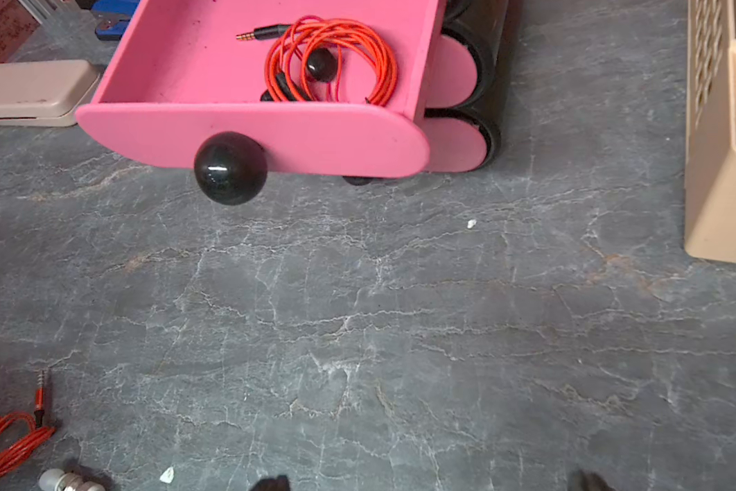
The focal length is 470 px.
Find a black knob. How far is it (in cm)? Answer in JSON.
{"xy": [229, 161], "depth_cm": 19.9}
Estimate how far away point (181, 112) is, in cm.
20.3
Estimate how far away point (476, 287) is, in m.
0.304
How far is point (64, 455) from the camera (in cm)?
30.4
